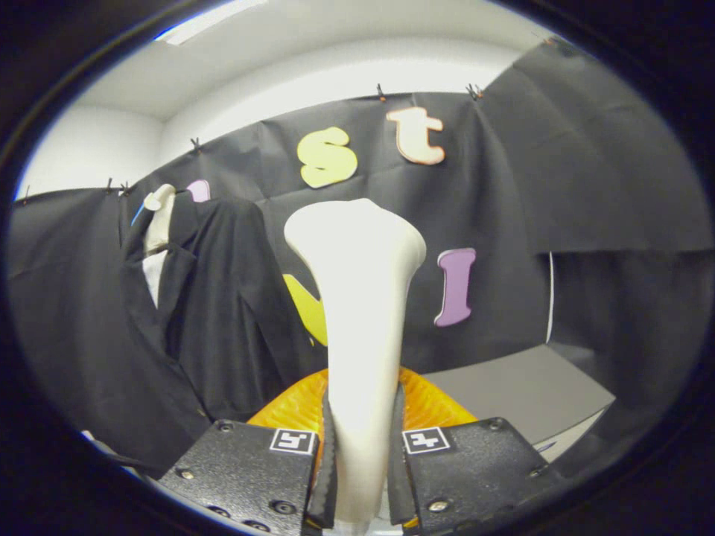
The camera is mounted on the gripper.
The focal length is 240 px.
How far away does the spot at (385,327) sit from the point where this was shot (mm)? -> 112 mm.
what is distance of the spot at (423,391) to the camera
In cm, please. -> 9.8 cm.
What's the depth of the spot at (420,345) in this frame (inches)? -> 31.3 in.
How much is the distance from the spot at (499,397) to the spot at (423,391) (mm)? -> 376 mm.
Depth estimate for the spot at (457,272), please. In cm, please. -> 75.8 cm.
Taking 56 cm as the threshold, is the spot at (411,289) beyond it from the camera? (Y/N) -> Y.
